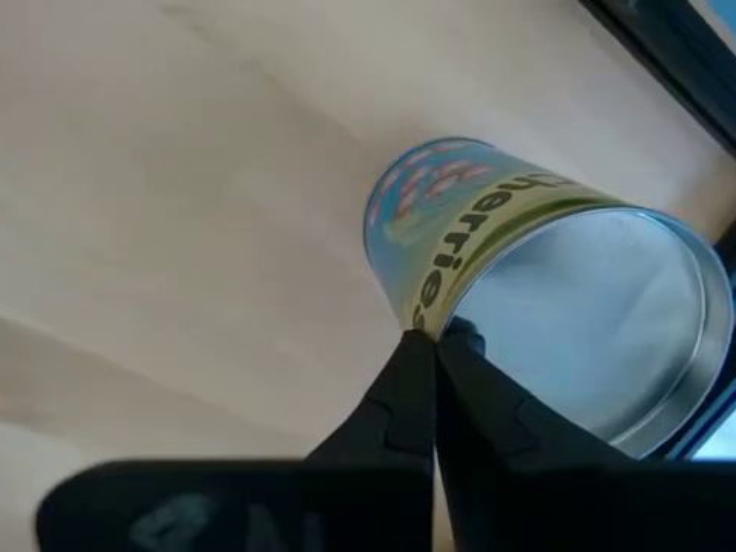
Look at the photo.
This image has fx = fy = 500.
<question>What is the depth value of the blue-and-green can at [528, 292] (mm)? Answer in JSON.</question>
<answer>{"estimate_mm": 118}</answer>
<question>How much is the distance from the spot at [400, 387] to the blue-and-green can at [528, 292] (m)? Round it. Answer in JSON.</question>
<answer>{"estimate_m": 0.06}</answer>
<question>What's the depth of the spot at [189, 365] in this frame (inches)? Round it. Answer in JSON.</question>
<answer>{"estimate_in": 9}</answer>
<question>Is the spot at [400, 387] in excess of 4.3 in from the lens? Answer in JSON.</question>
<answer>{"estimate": false}</answer>
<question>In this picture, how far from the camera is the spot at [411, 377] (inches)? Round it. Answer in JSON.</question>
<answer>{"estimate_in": 3}</answer>
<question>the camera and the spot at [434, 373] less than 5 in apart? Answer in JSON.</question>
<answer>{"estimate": true}</answer>
